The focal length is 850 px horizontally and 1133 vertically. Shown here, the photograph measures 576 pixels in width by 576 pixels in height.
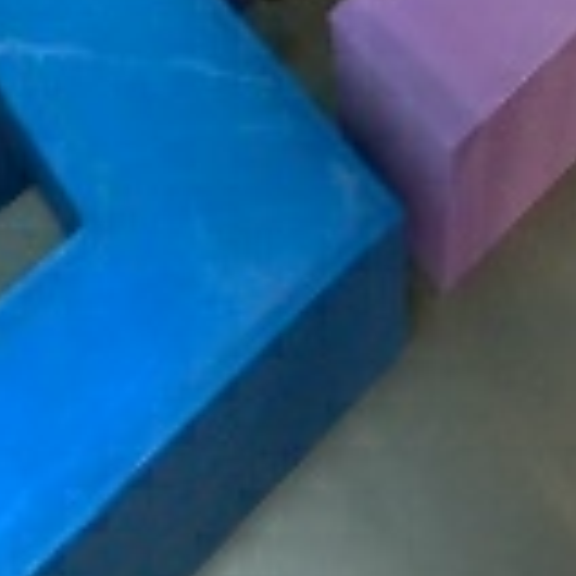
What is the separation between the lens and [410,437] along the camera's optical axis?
14.0 centimetres

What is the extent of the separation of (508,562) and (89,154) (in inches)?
3.12

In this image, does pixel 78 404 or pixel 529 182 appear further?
pixel 529 182

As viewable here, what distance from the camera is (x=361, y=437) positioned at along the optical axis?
0.141 m

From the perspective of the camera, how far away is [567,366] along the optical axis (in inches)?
5.55

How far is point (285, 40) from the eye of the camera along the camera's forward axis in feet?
0.594

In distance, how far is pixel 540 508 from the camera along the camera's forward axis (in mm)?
132

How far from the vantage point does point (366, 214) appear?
0.122 meters

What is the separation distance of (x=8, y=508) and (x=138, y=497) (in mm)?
16

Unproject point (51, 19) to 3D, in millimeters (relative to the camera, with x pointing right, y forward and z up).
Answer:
(-39, 147, 34)

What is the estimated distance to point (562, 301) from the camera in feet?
0.481

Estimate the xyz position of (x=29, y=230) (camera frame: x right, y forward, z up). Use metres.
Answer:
(-0.048, 0.168, 0.008)

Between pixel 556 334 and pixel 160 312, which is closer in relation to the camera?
pixel 160 312

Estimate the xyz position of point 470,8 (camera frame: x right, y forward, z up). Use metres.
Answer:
(0.030, 0.138, 0.035)

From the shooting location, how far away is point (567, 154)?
0.154 m

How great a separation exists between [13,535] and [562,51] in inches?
3.77

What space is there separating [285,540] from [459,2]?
7.1cm

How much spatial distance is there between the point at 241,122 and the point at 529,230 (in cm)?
5.7

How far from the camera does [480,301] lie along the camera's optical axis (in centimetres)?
14.9

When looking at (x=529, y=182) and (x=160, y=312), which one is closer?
(x=160, y=312)

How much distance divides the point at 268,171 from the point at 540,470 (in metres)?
0.056
